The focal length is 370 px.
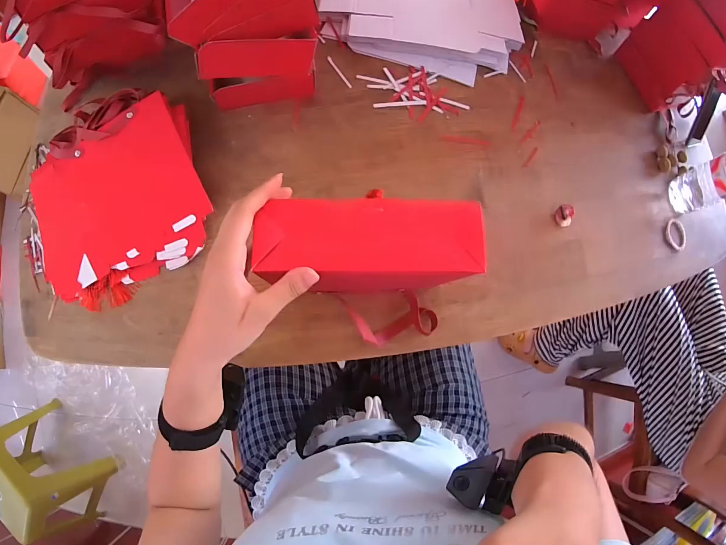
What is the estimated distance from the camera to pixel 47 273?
1.133ft

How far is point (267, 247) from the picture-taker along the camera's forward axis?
10.36 inches

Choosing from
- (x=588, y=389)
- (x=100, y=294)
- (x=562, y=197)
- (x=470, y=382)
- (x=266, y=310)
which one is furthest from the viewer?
(x=588, y=389)

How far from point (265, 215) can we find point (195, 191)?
0.533ft

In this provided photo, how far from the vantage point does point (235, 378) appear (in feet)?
1.088

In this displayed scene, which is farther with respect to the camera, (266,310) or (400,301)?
(400,301)

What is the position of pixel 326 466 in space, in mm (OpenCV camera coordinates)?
(-34, 206, 350)

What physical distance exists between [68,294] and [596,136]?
2.572 feet

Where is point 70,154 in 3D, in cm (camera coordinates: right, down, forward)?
(-35.7, -14.1, 32.8)

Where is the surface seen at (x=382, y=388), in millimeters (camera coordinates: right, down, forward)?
(35, 191, 585)

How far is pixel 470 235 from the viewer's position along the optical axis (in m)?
0.273

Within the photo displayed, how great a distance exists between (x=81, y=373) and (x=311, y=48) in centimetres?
129.2

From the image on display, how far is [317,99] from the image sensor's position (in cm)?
42.3

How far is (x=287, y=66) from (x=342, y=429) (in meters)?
0.459

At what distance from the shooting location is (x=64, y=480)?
67.8cm

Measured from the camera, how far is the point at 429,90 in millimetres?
431

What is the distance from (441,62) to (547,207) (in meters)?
0.241

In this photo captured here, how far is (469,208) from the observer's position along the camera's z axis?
278 millimetres

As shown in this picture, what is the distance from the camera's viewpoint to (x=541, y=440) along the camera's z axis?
8.80 inches

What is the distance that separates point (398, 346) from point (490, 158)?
10.06 inches

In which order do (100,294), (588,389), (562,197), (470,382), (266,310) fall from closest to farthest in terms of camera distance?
(266,310) < (100,294) < (562,197) < (470,382) < (588,389)

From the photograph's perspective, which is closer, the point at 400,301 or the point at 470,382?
the point at 400,301

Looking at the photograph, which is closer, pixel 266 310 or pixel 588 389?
pixel 266 310
